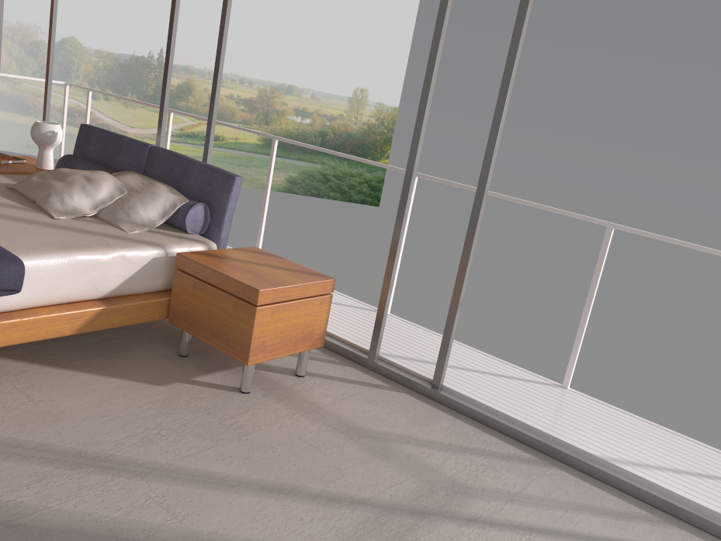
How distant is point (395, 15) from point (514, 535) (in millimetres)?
23016

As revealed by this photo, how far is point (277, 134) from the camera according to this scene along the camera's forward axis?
23.8 meters

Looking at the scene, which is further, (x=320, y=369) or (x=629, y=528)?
(x=320, y=369)

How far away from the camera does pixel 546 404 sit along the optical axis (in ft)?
12.5

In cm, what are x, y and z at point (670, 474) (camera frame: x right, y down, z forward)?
(146, 96, 327)

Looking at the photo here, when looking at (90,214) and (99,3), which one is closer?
(90,214)

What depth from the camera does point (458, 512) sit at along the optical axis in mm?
2753

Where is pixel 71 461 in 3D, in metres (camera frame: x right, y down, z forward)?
(-1.09, 0.72, 2.58)

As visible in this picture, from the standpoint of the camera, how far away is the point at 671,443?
3.62 meters

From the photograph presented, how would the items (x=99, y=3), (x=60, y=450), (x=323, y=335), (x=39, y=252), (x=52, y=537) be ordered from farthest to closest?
(x=99, y=3)
(x=323, y=335)
(x=39, y=252)
(x=60, y=450)
(x=52, y=537)

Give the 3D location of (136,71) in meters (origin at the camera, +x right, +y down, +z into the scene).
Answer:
(-7.32, -6.51, 22.29)

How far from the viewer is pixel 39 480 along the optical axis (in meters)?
2.43

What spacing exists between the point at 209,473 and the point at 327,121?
22192mm

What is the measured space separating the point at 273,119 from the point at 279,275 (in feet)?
68.8

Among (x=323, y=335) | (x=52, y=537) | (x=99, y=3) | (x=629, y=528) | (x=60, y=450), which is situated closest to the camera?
(x=52, y=537)

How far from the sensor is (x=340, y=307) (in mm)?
4788

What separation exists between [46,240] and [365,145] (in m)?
21.8

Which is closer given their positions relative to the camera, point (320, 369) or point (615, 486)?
point (615, 486)

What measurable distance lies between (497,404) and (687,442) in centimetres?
101

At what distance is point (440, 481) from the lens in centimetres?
296

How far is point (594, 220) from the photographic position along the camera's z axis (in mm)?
3908

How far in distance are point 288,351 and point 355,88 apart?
21.5 m

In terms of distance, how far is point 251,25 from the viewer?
22636 millimetres
